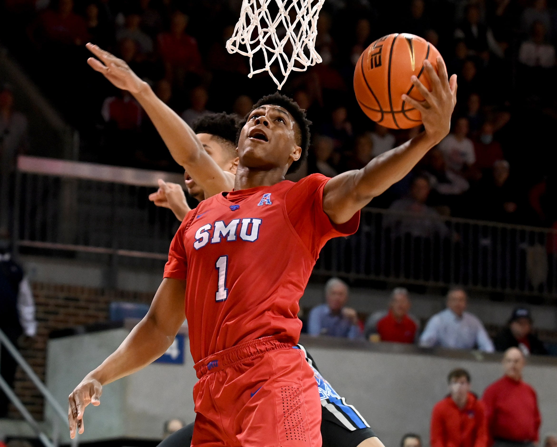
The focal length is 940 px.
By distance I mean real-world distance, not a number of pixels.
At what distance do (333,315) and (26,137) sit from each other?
14.1 feet

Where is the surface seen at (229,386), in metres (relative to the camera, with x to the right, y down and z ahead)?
(-0.18, 0.58, 3.39)

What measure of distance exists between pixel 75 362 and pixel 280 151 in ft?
21.1

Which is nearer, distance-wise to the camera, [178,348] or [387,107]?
[387,107]

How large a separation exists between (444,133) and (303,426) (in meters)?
1.14

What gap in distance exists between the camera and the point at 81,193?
10.7 m

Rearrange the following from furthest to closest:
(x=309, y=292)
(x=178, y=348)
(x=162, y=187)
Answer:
(x=309, y=292) > (x=178, y=348) > (x=162, y=187)

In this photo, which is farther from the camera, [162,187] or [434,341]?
[434,341]

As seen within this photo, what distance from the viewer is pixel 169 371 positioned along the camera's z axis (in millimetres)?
9102

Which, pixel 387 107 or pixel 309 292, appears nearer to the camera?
pixel 387 107

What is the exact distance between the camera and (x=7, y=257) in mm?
9656

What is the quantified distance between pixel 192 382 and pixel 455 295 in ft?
9.76

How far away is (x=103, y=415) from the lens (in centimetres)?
913

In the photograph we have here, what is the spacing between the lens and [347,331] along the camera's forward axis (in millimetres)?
9977

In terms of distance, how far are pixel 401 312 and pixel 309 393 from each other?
6.74 meters

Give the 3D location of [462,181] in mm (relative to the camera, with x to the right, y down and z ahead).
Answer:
(2422, -546, 12391)

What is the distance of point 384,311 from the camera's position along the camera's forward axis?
1091 centimetres

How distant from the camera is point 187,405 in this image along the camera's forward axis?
908 centimetres

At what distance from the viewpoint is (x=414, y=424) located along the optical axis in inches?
388

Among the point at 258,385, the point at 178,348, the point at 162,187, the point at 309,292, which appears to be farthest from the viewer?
the point at 309,292

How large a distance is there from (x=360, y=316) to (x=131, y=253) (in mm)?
2778

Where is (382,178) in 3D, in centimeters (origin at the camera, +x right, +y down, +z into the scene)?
(35, -15, 319)

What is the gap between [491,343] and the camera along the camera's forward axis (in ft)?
34.3
